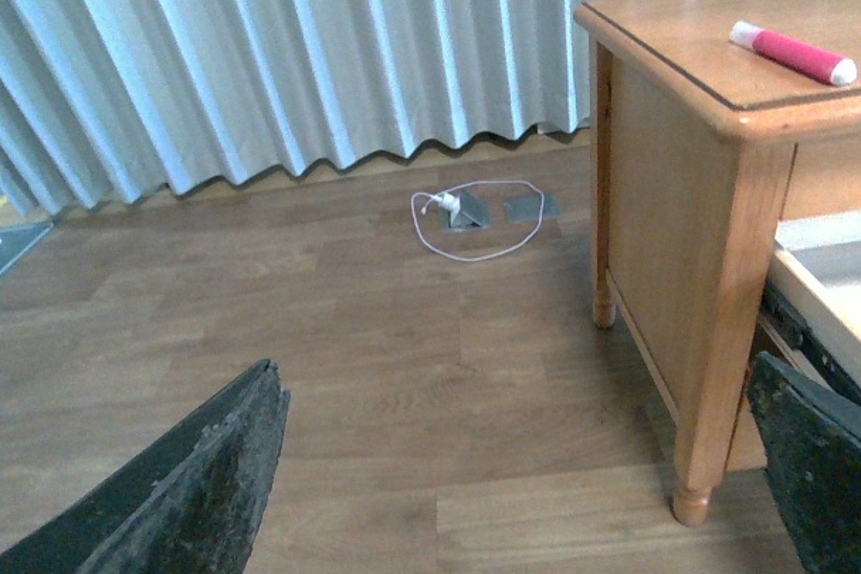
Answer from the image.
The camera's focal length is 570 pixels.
<question>how far to the pink marker near (837, 70) from the fingertips
Round it. Tell me briefly.</question>
<answer>37 cm away.</answer>
